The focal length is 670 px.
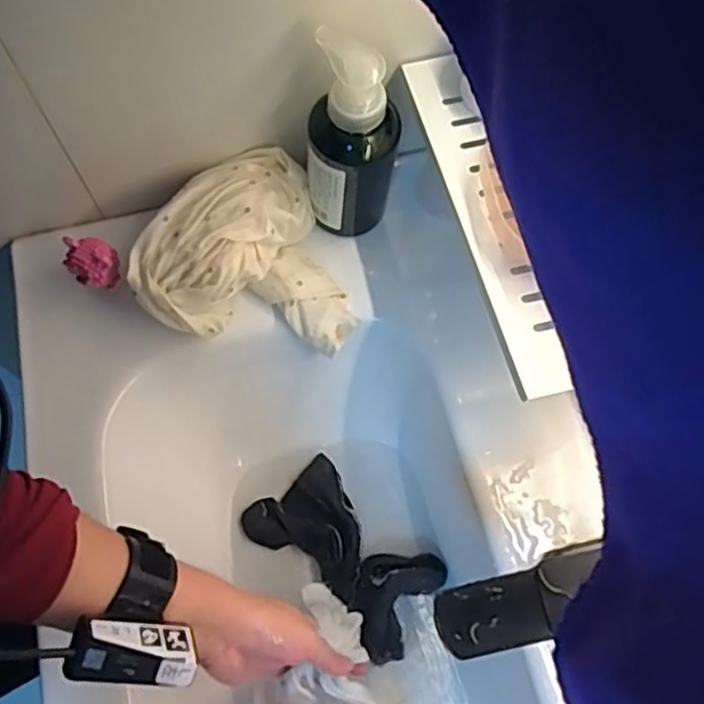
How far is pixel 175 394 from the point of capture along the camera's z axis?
0.588m

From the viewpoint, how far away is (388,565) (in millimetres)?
618

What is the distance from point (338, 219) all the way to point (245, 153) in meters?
0.099

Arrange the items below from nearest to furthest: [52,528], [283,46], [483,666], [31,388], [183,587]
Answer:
1. [52,528]
2. [183,587]
3. [283,46]
4. [31,388]
5. [483,666]

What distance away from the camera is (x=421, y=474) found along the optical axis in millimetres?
648

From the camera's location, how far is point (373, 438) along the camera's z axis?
657mm

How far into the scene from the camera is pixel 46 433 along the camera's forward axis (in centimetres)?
54.2

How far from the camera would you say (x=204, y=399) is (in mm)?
601

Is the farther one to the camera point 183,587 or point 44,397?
point 44,397

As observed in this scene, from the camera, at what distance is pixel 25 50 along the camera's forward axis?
0.434 metres

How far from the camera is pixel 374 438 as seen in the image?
657 mm

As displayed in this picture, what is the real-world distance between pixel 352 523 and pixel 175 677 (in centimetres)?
27.2

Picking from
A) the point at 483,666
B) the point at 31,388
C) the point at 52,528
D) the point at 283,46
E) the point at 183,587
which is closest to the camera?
the point at 52,528

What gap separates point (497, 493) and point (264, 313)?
24.4 centimetres

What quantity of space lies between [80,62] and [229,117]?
0.124 meters

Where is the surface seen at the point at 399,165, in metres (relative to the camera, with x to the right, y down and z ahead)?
(0.042, -0.179, 0.635)

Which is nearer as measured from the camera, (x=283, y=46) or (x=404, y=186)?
(x=283, y=46)

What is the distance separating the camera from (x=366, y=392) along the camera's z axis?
0.640m

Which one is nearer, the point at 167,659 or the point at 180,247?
the point at 167,659

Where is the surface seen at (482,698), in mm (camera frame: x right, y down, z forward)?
(108, 296, 599)

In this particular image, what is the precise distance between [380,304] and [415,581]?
9.78 inches

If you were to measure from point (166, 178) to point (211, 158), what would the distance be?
0.045 metres

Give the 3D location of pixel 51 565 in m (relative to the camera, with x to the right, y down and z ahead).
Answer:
(-0.170, 0.119, 0.366)
